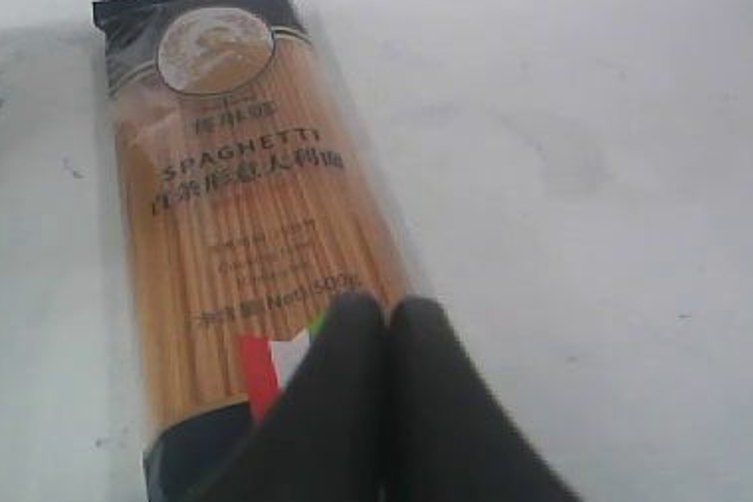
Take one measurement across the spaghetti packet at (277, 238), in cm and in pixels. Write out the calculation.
Real span ≈ 8.9 cm
Opposite edges: (131, 255), (387, 226)
Span in the image = √((387 − 131)² + (255 − 226)²) = 258 px
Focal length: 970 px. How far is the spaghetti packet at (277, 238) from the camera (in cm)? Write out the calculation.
Depth = focal length × real span / span in the image = 970 × 8.9 / 258 = 33.5 cm
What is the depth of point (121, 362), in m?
0.324
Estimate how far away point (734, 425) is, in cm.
29.4
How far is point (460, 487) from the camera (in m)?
0.077
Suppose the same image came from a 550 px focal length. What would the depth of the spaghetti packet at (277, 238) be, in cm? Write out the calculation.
Depth = focal length × real span / span in the image = 550 × 8.9 / 258 = 19.0 cm
